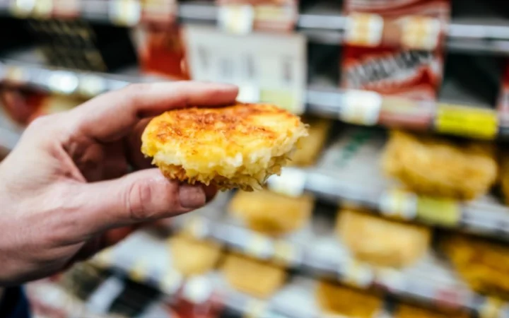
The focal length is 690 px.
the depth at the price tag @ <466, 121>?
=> Looks like 105.9 centimeters.
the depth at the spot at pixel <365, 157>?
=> Looks like 130.2 centimeters.
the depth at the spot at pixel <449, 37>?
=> Looks like 100.8 centimeters.
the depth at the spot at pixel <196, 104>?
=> Looks like 92.1 centimeters.
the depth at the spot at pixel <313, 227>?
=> Looks like 138.8 centimeters.
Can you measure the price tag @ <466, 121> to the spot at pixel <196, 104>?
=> About 42.9 centimeters, straight-line.
